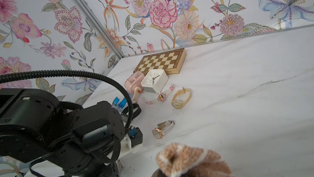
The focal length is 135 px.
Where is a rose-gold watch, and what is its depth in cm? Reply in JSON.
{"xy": [161, 129], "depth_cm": 39.7}
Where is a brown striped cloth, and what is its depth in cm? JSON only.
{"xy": [201, 167], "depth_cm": 8.2}
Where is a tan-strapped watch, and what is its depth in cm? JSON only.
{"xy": [180, 98], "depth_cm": 44.7}
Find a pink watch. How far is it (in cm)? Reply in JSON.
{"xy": [161, 96], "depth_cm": 46.9}
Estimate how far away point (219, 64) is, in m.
0.47
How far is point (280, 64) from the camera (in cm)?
36.7
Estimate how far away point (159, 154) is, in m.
0.08
